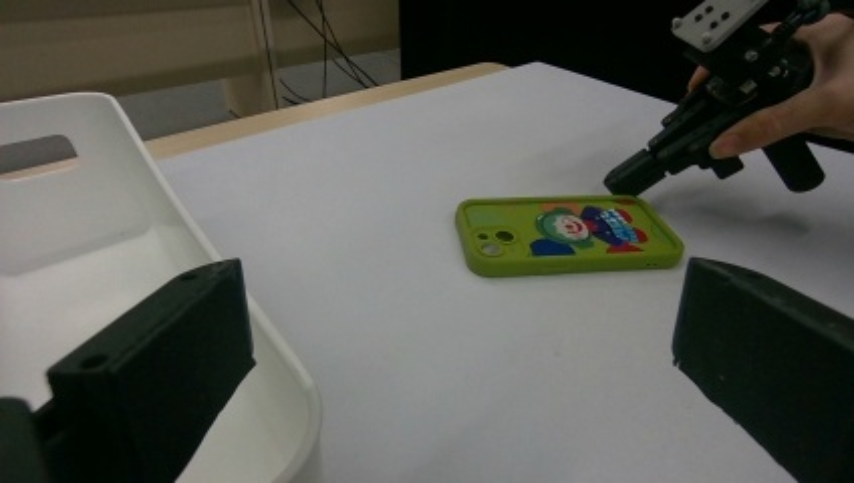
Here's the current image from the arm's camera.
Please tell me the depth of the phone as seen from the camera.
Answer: 30.6 centimetres
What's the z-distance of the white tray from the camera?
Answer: 28.6 centimetres
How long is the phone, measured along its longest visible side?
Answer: 15.6 centimetres
